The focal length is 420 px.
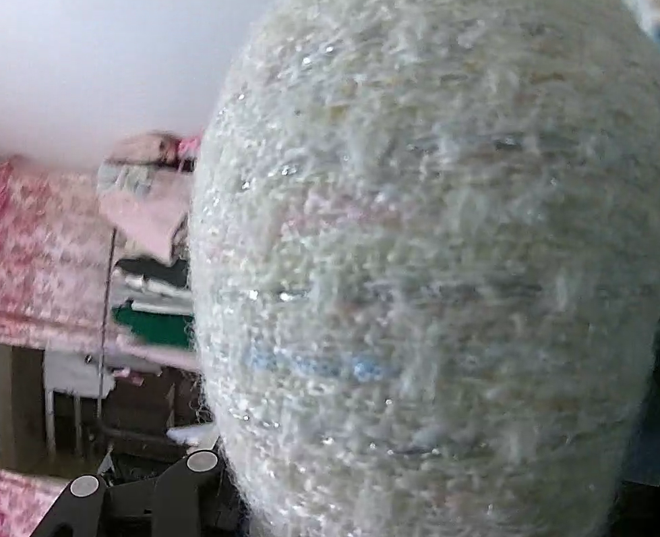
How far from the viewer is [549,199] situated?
0.177 feet

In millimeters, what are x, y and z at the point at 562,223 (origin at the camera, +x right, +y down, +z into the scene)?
(33, -7, 54)

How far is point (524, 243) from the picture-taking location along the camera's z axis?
0.179 feet

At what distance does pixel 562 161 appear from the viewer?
0.054 meters

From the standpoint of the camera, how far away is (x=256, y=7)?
0.933 metres

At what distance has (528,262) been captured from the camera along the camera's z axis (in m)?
0.055

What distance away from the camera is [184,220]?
1.884 metres

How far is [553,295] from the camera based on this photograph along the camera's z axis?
0.054m

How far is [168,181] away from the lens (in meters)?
1.874

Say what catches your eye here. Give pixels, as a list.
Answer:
- dark window (20, 403)
